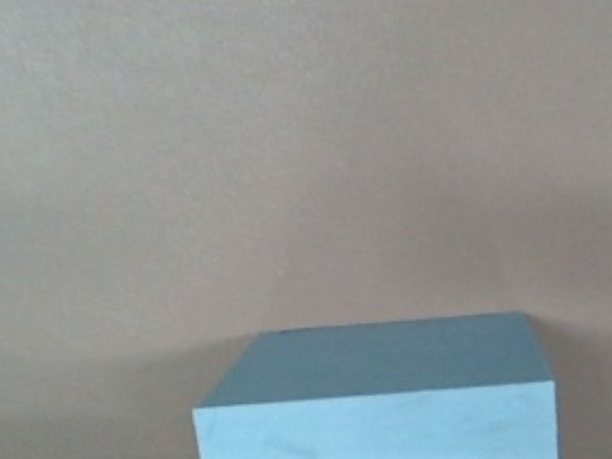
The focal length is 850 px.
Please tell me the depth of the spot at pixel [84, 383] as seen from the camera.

30.6cm.

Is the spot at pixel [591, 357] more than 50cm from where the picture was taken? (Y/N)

N.

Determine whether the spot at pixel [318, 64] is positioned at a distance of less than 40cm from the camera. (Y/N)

Y.

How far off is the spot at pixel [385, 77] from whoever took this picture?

27.8cm.

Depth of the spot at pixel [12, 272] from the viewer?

30.5cm.

